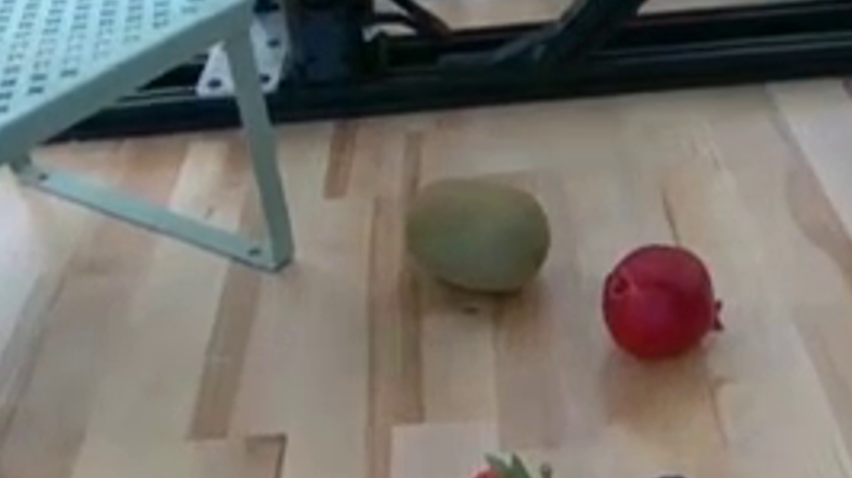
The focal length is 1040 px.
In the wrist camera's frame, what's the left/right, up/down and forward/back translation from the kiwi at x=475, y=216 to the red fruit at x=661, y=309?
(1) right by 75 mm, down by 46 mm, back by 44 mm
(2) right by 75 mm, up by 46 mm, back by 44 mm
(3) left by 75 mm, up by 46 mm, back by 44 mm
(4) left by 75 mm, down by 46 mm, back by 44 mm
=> 1
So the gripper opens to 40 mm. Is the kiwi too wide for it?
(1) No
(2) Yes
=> 2
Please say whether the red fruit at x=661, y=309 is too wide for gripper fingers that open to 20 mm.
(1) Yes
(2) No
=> 1
